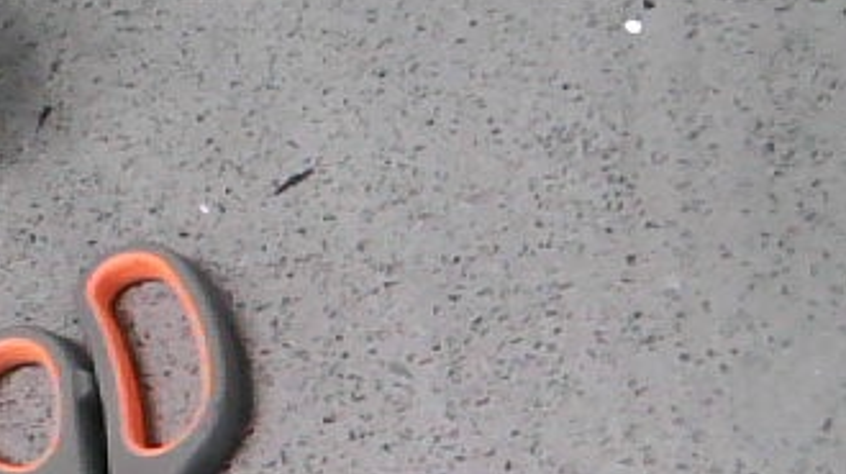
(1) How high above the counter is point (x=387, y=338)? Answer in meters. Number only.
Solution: 0.000
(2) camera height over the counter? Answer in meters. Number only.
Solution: 0.234
